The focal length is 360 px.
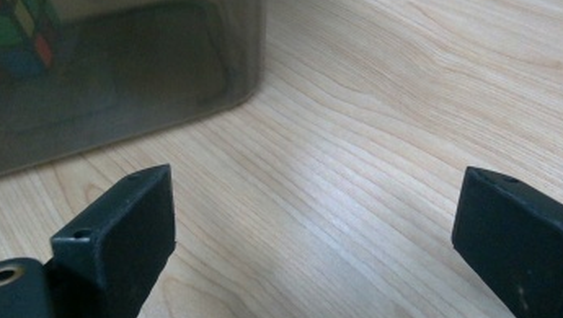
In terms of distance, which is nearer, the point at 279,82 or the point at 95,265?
the point at 95,265

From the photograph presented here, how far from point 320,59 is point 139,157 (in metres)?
0.11

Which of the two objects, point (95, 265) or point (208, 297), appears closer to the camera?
point (95, 265)

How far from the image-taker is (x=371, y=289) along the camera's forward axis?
0.12 meters

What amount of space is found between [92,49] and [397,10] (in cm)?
19.1

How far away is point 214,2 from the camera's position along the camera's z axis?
0.14 meters

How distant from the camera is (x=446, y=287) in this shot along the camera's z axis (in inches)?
4.88

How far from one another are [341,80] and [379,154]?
0.05m

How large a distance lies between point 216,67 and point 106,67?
4.4 centimetres

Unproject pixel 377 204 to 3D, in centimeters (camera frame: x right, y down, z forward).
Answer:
(3.9, 1.9, 14.5)

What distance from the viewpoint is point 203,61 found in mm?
152

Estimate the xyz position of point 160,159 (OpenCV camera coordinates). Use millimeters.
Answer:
(-55, 0, 162)

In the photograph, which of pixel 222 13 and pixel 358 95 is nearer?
pixel 222 13

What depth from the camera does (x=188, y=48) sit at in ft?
0.47

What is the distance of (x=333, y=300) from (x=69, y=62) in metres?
0.13

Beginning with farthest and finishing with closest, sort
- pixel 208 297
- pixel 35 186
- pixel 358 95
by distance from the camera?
pixel 358 95 → pixel 35 186 → pixel 208 297

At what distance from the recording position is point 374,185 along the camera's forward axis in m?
0.15

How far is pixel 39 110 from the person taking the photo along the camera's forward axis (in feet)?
0.45

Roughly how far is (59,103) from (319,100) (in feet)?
0.38

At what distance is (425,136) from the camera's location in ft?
0.55

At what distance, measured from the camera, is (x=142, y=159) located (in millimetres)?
162

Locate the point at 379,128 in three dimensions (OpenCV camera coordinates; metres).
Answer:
(0.047, -0.015, 0.172)

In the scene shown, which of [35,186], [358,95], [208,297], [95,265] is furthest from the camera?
[358,95]
